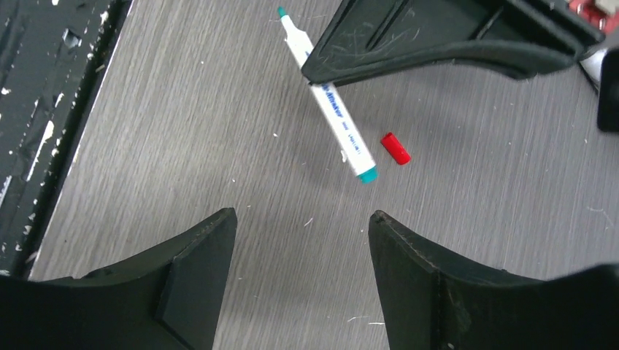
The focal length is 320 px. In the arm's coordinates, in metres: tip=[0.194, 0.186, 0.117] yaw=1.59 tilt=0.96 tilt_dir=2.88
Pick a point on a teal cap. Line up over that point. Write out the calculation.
Teal cap: at (368, 176)
Going straight down, the gripper lands at: (252, 205)
Offset right in the image: about 0.045 m
Offset up in the image: about 0.020 m
Image right, in the arm's axes = (cos(yaw), sin(yaw)) = (cos(1.59), sin(1.59)) = (-0.019, 1.000)
Image up, in the arm's axes = (-sin(yaw), cos(yaw)) = (-1.000, -0.019)
Move = offset right * image right + offset up * image up = 0.045 * (-0.019, 1.000) + 0.020 * (-1.000, -0.019) = (-0.021, 0.045) m
New position = tip + move = (0.194, 0.186) + (-0.021, 0.045) = (0.173, 0.231) m
Length of the move = sqrt((-0.021)^2 + 0.045^2) = 0.050 m
Already lined up (within 0.02 m)? 0.050 >= 0.02, so no
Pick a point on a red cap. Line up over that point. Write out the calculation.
Red cap: at (394, 147)
Going straight down, the gripper lands at: (252, 205)
Offset right in the image: about 0.125 m
Offset up in the image: about 0.051 m
Image right, in the arm's axes = (cos(yaw), sin(yaw)) = (cos(1.59), sin(1.59)) = (-0.019, 1.000)
Image up, in the arm's axes = (-sin(yaw), cos(yaw)) = (-1.000, -0.019)
Move = offset right * image right + offset up * image up = 0.125 * (-0.019, 1.000) + 0.051 * (-1.000, -0.019) = (-0.053, 0.124) m
New position = tip + move = (0.194, 0.186) + (-0.053, 0.124) = (0.141, 0.310) m
Length of the move = sqrt((-0.053)^2 + 0.124^2) = 0.135 m
Already lined up (within 0.02 m)? 0.135 >= 0.02, so no
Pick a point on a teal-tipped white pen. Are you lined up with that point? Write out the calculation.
Teal-tipped white pen: at (360, 160)
Going straight down, the gripper lands at: (252, 205)
Offset right in the image: about 0.041 m
Offset up in the image: about 0.029 m
Image right, in the arm's axes = (cos(yaw), sin(yaw)) = (cos(1.59), sin(1.59)) = (-0.019, 1.000)
Image up, in the arm's axes = (-sin(yaw), cos(yaw)) = (-1.000, -0.019)
Move = offset right * image right + offset up * image up = 0.041 * (-0.019, 1.000) + 0.029 * (-1.000, -0.019) = (-0.030, 0.040) m
New position = tip + move = (0.194, 0.186) + (-0.030, 0.040) = (0.164, 0.226) m
Length of the move = sqrt((-0.030)^2 + 0.040^2) = 0.050 m
Lined up (within 0.02 m)? 0.050 >= 0.02, so no
